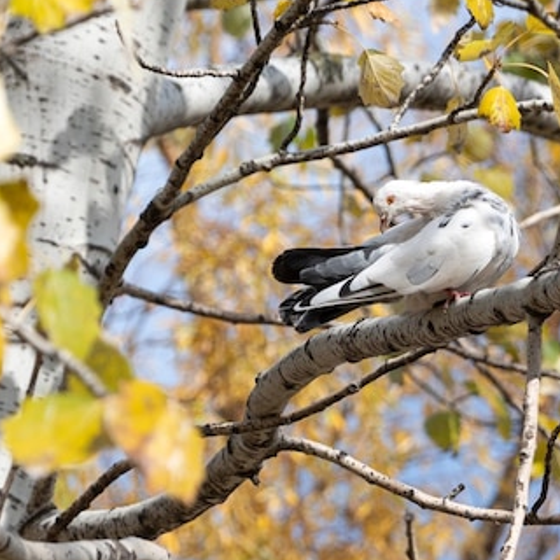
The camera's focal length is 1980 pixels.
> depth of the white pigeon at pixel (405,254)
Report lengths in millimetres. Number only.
1894
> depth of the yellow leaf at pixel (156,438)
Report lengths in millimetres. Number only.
1174
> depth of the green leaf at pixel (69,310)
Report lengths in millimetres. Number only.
1194
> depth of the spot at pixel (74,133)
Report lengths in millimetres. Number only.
1991
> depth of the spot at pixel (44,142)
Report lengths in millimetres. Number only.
1976
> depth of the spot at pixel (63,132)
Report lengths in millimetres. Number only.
1987
